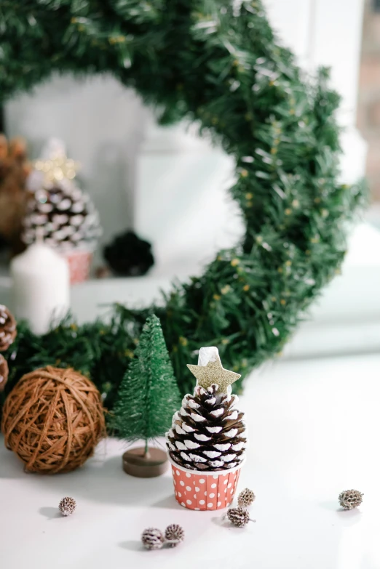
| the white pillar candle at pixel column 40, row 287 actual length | 0.084 meters |
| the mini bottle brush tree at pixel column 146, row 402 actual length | 0.127 meters |
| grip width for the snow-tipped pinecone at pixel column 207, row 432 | 0.055 meters |
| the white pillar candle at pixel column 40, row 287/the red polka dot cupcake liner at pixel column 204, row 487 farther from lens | The white pillar candle |
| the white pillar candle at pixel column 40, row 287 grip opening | 0.053 meters |
